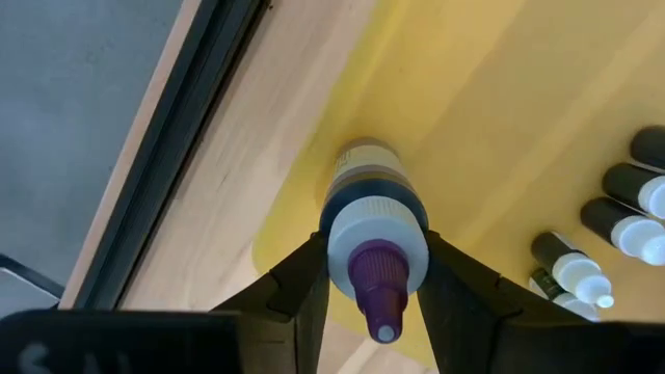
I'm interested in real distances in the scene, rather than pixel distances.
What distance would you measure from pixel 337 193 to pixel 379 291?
0.038 m

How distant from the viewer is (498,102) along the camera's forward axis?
6.56 inches

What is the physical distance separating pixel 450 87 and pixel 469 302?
128 millimetres

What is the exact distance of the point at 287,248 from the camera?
0.651 feet

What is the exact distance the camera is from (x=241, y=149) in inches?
7.20

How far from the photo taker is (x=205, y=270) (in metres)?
0.209

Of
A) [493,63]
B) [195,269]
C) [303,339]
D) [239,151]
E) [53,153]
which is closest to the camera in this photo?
[303,339]

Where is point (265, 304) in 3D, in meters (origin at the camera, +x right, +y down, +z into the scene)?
(-0.013, 0.021, 0.062)

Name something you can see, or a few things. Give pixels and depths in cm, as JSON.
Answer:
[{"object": "purple-tipped food coloring bottle", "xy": [366, 197], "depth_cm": 10.0}]

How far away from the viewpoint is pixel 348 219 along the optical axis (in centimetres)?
9.2

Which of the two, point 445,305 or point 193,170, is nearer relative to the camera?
point 445,305

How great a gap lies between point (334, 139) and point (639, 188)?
0.462 feet

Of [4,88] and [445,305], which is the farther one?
[4,88]

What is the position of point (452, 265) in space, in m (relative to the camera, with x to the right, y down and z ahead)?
(0.028, 0.018, 0.079)

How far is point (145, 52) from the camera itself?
0.856m

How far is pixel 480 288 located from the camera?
0.223 feet

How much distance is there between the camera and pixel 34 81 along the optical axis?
2.934 ft

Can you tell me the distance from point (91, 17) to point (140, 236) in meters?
0.926
